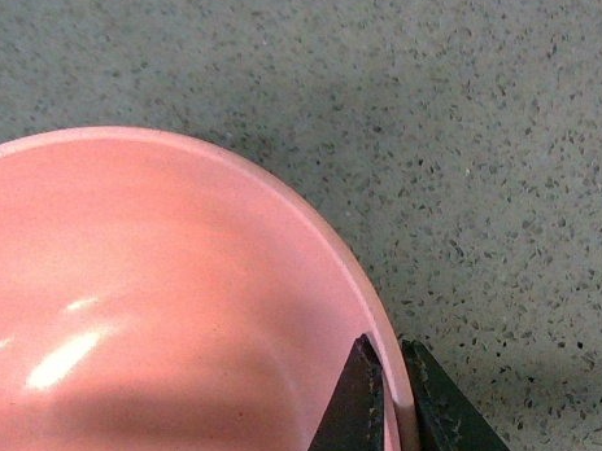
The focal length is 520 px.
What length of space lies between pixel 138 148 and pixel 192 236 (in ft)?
0.104

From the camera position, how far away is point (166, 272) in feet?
0.453

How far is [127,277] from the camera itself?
0.461 feet

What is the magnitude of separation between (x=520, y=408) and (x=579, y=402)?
0.016 m

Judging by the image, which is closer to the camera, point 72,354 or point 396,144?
point 72,354

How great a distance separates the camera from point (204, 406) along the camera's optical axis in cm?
13.6

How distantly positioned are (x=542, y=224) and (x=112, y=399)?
0.454ft

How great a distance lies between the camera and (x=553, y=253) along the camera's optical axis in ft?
0.517

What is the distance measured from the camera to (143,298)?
0.142 meters

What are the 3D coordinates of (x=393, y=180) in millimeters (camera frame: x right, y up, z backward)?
(32, 15, -175)

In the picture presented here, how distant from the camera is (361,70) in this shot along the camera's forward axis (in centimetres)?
19.5

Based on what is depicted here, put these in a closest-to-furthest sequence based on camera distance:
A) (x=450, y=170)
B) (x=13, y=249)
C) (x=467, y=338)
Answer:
(x=13, y=249), (x=467, y=338), (x=450, y=170)

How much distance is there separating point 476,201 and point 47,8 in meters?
0.196

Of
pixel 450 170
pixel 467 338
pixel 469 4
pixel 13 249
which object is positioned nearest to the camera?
pixel 13 249

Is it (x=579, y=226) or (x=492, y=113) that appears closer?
(x=579, y=226)

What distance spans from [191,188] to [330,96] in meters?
0.096

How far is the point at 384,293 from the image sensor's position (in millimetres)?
160

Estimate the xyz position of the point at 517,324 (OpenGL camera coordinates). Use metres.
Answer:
(0.065, -0.030, -0.151)

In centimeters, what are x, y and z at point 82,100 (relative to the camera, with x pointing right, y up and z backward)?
(-8.5, 4.9, -20.6)

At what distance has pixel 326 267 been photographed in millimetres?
95

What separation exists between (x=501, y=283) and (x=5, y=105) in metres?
0.197

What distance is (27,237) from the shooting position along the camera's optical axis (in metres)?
0.129
